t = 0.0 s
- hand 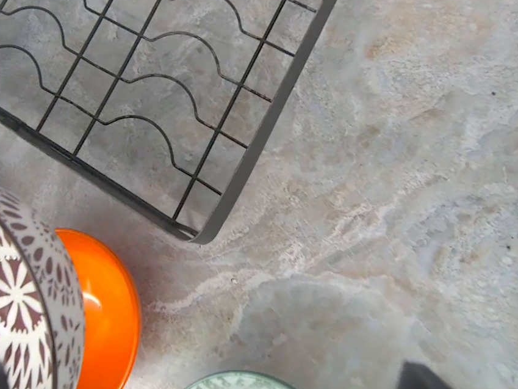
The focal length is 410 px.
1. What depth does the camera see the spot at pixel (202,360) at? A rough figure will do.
0.30 m
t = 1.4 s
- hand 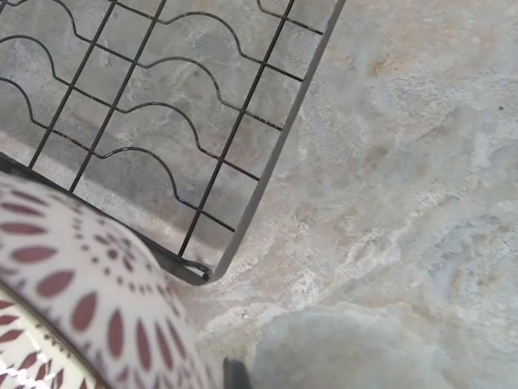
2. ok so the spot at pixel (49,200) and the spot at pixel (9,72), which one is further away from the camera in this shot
the spot at pixel (9,72)
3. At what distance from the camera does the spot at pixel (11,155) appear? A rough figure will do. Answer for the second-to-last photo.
0.32 m
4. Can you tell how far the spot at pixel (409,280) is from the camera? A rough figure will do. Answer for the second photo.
0.29 m
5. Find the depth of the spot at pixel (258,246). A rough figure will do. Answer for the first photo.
0.30 m
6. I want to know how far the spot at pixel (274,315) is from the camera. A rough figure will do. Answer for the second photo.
0.29 m
